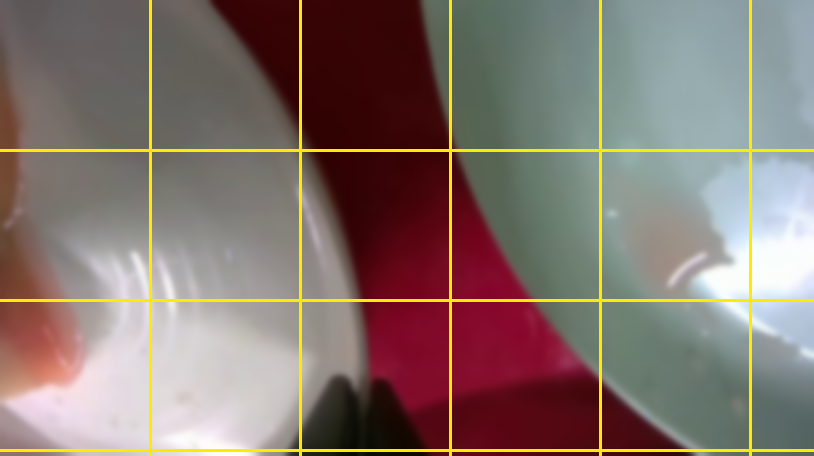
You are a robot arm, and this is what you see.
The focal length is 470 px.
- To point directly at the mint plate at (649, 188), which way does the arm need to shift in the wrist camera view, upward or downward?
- up
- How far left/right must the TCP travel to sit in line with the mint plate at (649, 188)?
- right: 0.049 metres
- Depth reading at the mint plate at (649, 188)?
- ~0.077 metres
